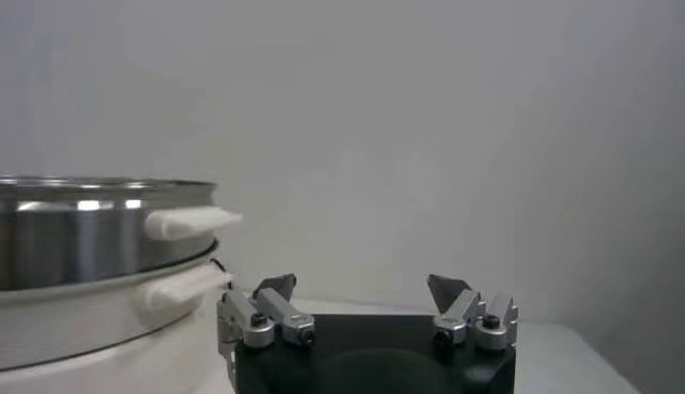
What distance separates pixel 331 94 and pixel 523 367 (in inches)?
20.59

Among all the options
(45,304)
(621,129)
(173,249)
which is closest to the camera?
(45,304)

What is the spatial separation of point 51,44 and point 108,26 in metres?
0.144

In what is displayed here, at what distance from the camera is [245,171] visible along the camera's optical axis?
0.687 metres

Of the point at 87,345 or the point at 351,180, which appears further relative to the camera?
the point at 351,180

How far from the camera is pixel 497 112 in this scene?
0.605m

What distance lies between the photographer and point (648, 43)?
564mm

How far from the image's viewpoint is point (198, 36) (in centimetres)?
67.8

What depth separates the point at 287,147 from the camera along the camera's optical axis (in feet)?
2.190

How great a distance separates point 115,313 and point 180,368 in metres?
0.100

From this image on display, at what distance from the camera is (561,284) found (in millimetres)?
614

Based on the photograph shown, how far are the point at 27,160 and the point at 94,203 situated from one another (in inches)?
29.25

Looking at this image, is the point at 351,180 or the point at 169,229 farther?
the point at 351,180

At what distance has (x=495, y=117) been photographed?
60.6cm

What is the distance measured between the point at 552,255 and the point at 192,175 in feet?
2.294

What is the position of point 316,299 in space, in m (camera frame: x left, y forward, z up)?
(0.058, 0.670, -0.192)

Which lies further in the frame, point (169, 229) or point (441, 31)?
point (441, 31)

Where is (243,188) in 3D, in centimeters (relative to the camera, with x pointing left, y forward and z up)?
(20.3, 69.0, 1.9)

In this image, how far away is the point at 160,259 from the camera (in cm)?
30.5

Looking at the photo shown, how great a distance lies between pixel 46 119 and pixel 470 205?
911 mm

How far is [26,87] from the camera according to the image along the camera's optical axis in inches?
30.21

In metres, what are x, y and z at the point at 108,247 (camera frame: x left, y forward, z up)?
(0.185, 0.270, -0.038)

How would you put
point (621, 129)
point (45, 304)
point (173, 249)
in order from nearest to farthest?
point (45, 304) < point (173, 249) < point (621, 129)
